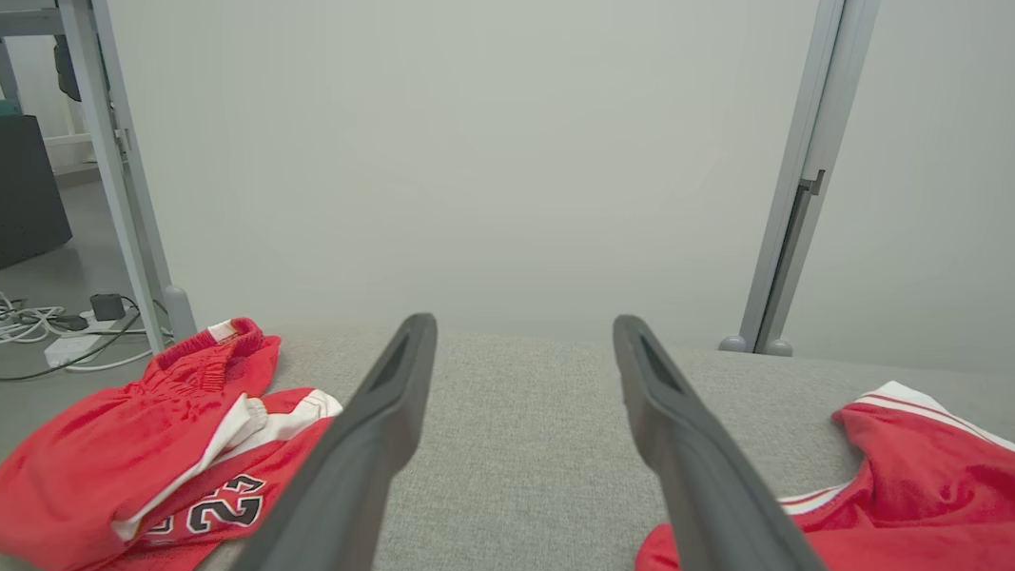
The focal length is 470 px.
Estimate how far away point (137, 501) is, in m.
0.20
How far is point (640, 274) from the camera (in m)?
0.71
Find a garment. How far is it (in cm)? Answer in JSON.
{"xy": [147, 475], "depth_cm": 21.4}
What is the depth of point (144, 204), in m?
0.75
